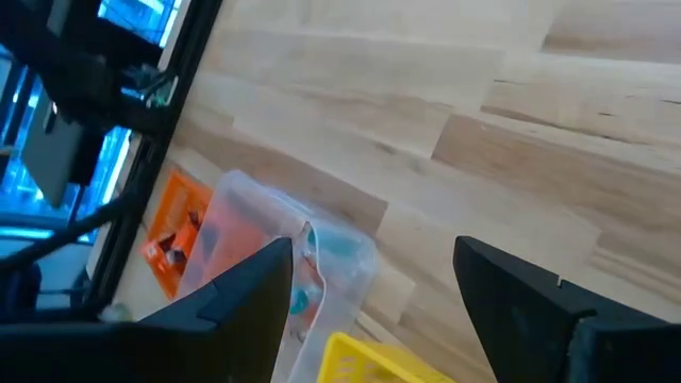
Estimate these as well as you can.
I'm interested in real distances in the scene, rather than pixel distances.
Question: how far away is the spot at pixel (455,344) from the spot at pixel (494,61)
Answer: I get 19.9 cm.

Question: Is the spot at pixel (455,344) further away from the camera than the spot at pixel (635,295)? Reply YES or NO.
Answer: YES

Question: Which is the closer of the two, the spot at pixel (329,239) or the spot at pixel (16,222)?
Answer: The spot at pixel (329,239) is in front.

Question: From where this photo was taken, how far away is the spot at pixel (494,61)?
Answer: It's 24.8 cm away.

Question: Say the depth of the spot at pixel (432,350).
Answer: I'd say 23.6 cm.

